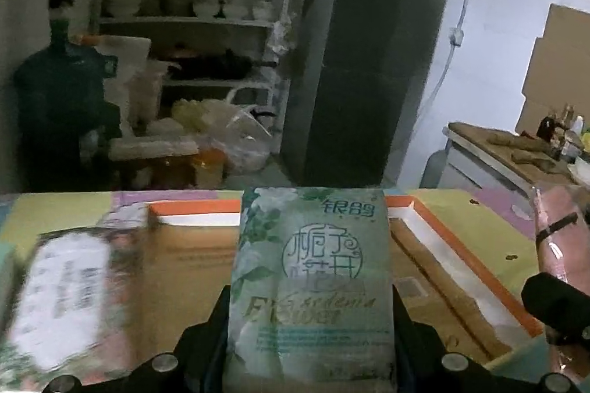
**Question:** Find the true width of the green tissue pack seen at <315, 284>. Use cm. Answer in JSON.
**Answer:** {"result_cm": 4.7}

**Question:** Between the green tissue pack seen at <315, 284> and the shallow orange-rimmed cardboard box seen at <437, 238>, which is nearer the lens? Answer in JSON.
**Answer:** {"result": "green tissue pack"}

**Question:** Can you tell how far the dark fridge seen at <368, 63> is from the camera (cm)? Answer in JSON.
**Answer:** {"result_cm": 186.6}

